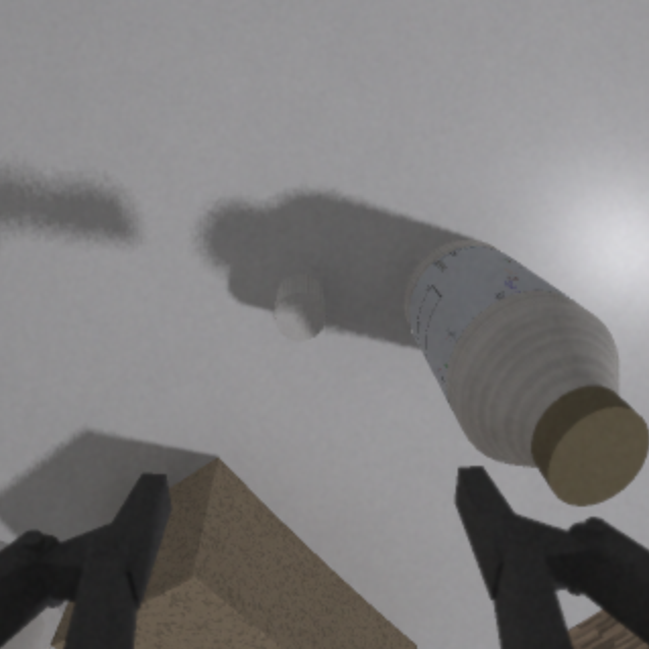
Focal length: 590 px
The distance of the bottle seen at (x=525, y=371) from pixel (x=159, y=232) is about 16.9 cm.
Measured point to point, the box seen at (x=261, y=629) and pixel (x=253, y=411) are 10.5 cm apart.
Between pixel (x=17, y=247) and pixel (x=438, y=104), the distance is 20.4 cm.
